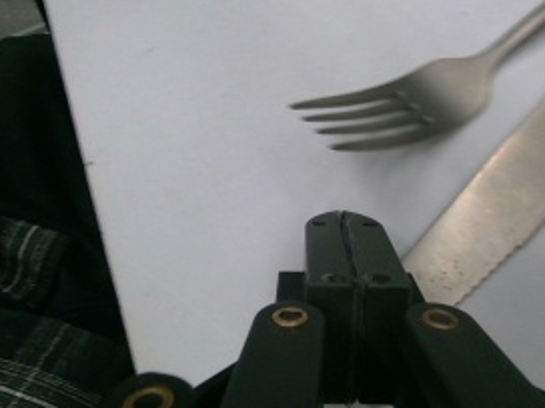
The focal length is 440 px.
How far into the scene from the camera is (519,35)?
128mm

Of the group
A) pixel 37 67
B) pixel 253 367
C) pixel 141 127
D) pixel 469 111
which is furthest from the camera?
pixel 37 67

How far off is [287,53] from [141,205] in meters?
0.067

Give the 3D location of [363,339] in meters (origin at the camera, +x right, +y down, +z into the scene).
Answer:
(0.015, 0.022, 0.071)

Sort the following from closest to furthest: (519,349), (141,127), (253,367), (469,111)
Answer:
(253,367) → (519,349) → (469,111) → (141,127)

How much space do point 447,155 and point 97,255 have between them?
184 mm

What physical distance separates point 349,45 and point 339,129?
0.032 metres

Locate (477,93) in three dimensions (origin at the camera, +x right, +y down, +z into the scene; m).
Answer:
(0.059, -0.032, 0.122)

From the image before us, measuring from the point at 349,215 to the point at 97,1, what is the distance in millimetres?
134

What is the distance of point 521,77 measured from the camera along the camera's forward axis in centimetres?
12.2

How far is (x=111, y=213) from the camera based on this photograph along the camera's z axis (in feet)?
0.427

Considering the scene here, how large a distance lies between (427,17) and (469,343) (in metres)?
0.114

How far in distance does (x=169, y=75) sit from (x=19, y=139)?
0.133 m

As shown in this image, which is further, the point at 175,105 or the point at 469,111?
the point at 175,105

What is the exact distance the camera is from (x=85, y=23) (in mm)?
168

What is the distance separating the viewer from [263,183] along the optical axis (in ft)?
0.409

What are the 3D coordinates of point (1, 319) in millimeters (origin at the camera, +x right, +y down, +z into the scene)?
(-116, 50, 191)

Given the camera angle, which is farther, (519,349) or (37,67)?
(37,67)

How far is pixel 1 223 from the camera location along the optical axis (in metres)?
0.228

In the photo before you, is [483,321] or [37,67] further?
[37,67]

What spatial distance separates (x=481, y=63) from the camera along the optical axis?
126 millimetres

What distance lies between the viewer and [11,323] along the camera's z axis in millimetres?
190

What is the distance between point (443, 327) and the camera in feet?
0.209
